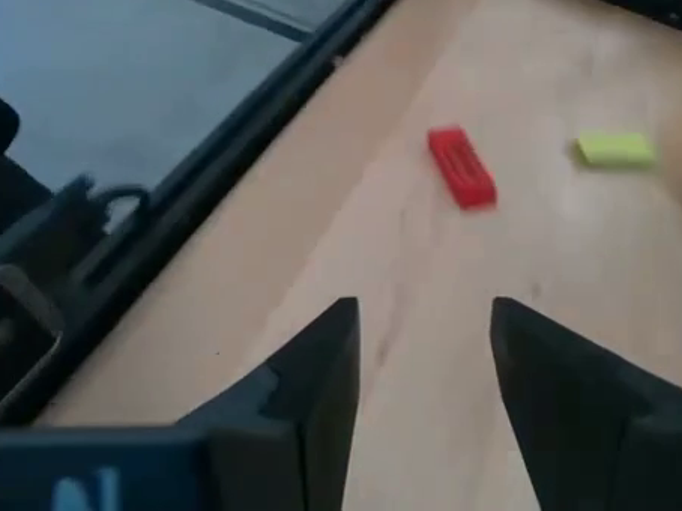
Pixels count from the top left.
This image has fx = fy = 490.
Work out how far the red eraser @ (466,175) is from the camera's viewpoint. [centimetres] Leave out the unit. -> 23
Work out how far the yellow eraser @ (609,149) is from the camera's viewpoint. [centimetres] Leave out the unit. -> 27
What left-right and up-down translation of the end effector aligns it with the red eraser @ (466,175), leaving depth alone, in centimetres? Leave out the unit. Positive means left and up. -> [-3, +0]
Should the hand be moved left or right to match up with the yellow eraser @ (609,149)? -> right
